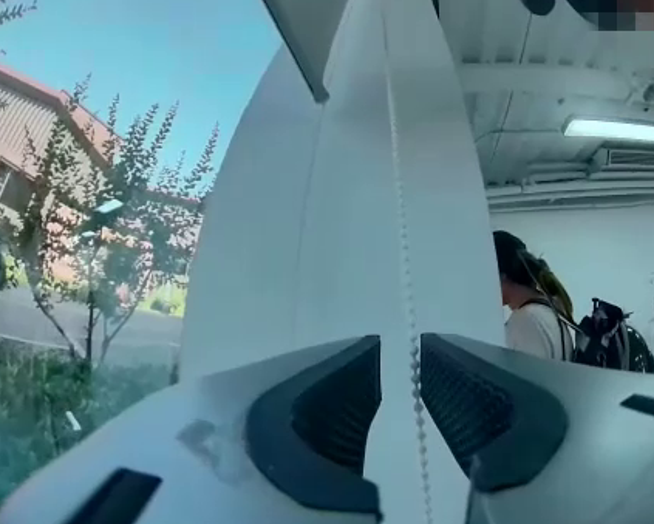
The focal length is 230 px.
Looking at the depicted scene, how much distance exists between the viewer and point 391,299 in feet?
0.651

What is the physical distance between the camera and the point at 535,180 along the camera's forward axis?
1626mm

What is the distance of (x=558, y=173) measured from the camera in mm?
1507

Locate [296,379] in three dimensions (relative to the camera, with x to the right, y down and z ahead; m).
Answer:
(-0.011, 0.038, 0.075)

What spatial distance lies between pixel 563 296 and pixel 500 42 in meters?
1.490

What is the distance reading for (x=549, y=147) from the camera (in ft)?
4.510

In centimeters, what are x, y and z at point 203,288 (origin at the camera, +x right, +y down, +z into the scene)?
(-15.3, 3.5, 29.2)

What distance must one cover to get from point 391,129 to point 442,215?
12.4 centimetres

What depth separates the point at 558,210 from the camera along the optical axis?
177.0 centimetres

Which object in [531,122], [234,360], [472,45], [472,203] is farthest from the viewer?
[531,122]

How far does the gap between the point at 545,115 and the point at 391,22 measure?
1914 millimetres

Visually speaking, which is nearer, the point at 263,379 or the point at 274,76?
the point at 263,379

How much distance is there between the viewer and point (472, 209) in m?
0.181

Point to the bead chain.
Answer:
[395, 135]

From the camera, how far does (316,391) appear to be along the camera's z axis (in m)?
0.072

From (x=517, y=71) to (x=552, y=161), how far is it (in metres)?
1.356

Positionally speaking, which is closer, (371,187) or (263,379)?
(263,379)

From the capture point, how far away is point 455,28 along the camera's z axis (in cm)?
77.4
